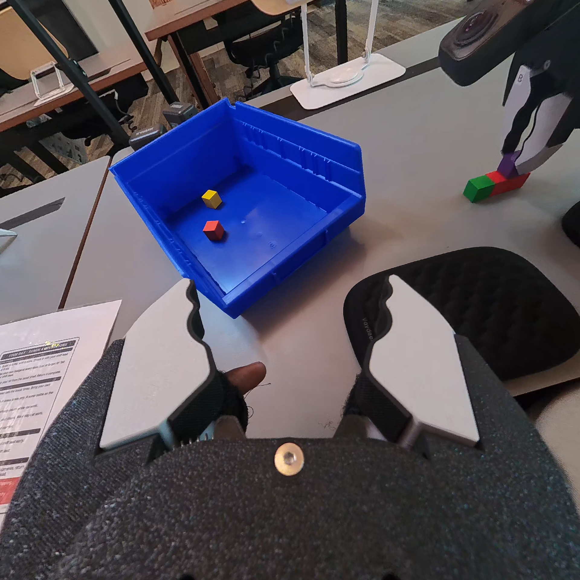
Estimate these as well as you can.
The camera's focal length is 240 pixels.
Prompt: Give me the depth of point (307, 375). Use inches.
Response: 9.4

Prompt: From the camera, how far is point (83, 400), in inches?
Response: 2.6

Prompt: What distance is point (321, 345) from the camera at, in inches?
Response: 9.9

